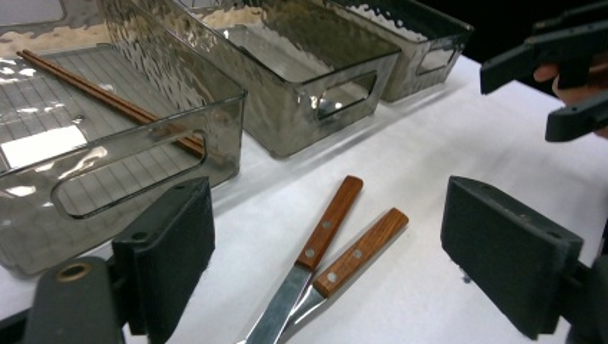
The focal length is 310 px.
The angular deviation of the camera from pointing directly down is 46°.
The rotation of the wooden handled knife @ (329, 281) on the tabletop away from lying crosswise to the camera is 45°.
